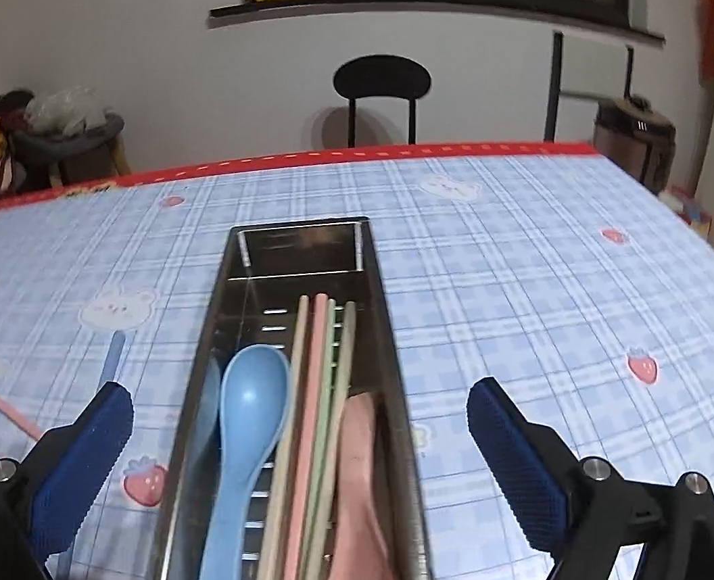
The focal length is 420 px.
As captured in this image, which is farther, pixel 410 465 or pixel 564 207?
pixel 564 207

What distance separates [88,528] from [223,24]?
118.4 centimetres

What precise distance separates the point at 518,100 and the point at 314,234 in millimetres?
1202

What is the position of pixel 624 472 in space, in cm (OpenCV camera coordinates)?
(14.3, 9.5, 16.9)

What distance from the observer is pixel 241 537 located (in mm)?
140

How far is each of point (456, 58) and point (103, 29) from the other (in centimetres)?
105.6

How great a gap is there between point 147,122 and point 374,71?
69.2 centimetres

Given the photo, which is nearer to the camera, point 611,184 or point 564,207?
point 564,207

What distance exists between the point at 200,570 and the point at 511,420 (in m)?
0.129

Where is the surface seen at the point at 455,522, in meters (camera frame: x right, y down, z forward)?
(0.047, 0.104, 0.162)

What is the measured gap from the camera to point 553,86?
1149 mm

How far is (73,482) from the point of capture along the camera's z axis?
6.4 cm

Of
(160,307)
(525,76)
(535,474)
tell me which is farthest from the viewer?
(525,76)

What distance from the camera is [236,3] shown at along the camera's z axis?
904 millimetres

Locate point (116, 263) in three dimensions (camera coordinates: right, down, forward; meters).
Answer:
(-0.207, -0.021, 0.317)

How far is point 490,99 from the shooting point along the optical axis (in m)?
1.171

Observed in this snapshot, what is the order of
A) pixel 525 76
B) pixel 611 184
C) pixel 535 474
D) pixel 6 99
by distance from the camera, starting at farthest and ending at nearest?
1. pixel 525 76
2. pixel 6 99
3. pixel 611 184
4. pixel 535 474

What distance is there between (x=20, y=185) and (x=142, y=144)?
1.513 feet

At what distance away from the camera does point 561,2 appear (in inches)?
41.85

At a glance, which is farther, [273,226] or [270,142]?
[270,142]

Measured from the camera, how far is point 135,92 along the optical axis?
0.998 meters

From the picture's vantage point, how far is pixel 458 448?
0.631 ft

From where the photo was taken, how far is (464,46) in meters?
1.059
